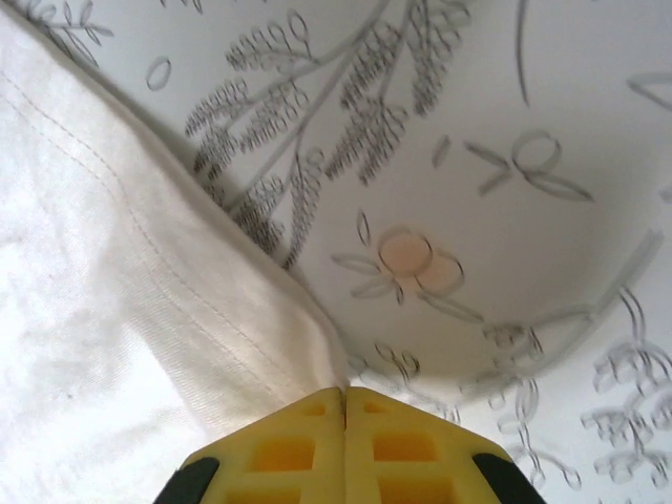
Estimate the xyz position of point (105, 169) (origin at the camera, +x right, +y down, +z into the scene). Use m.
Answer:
(-0.054, -0.019, 0.093)

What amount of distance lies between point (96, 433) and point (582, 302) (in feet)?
0.525

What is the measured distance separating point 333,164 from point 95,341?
3.78 inches

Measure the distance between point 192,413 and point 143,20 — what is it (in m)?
0.098

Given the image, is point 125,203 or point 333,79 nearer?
point 333,79

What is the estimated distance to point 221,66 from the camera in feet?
0.251

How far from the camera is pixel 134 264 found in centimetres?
10.3

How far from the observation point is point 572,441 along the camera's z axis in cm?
8.7

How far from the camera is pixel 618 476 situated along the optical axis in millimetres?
87

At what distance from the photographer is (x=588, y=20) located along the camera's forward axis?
0.055 meters

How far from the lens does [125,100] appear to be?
8.7 centimetres

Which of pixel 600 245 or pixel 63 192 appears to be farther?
pixel 63 192

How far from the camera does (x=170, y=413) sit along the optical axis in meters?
0.122

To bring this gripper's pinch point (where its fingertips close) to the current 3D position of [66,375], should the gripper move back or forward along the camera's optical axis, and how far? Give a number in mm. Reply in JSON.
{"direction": "forward", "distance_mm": 45}

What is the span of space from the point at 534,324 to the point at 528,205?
2.4 cm

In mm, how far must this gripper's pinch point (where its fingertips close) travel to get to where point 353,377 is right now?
9

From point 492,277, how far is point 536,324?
0.042 ft

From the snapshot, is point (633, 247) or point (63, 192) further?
point (63, 192)

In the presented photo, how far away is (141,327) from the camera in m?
0.111

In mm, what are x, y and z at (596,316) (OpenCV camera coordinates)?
(47, 12, 73)

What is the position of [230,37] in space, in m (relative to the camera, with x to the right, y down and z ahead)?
(-0.020, -0.039, 0.073)

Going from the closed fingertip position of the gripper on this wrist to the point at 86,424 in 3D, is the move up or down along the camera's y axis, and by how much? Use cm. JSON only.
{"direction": "down", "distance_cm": 2.7}

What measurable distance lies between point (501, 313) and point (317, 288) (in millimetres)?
39

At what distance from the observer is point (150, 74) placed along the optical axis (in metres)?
0.082

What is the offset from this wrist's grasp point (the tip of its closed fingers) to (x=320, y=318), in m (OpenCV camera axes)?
(-0.005, -0.020, 0.001)
